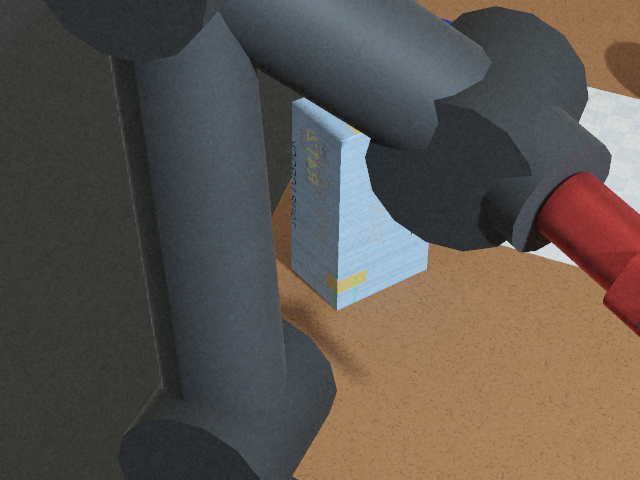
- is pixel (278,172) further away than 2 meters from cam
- Yep.
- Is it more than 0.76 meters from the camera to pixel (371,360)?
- Yep.
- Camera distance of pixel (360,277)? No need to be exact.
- Approximately 1.4 meters.
